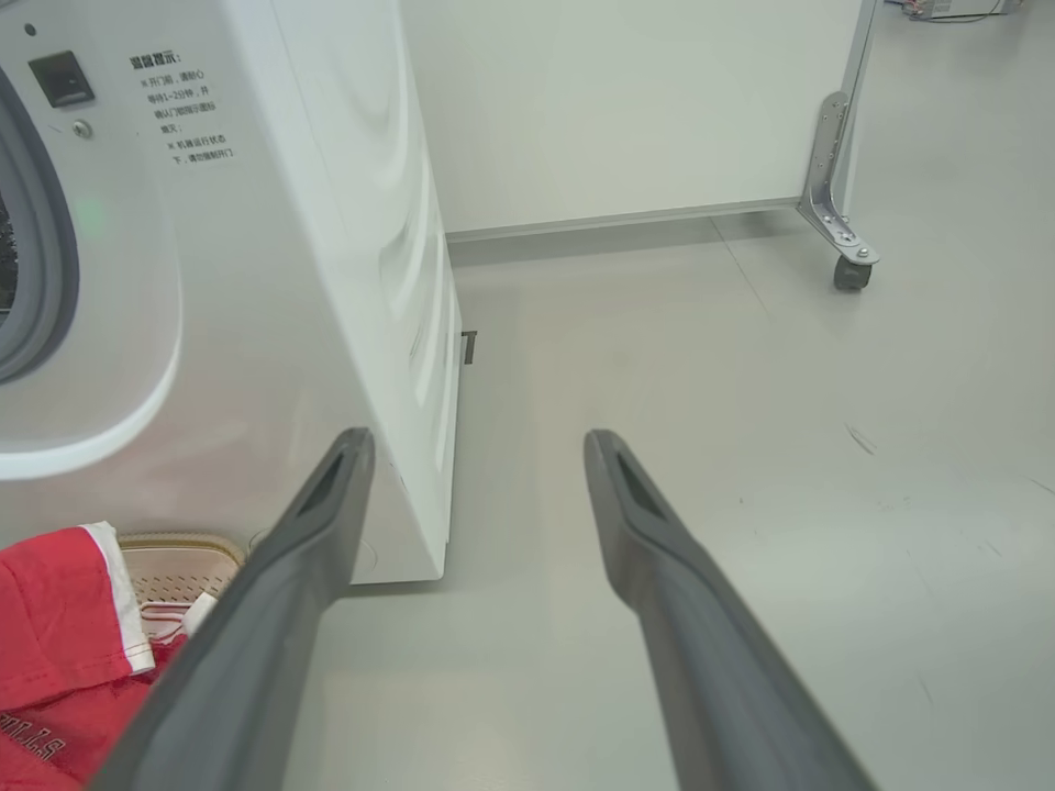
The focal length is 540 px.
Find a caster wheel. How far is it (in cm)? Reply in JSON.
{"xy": [851, 273], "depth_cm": 71.9}
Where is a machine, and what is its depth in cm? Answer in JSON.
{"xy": [103, 281], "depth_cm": 29.9}
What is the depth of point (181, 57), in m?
0.208
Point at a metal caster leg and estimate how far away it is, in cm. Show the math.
Position in the image: (817, 201)
Endpoints: (817, 124), (849, 290)
Size in the image = √((849 − 817)² + (290 − 124)²) = 169 px
Real size ≈ 24.5 cm
Distance = focal length × real size ÷ size in the image = 540 × 24.5 ÷ 169 = 78.3 cm
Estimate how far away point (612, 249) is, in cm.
93.7
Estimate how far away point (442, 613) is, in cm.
49.6
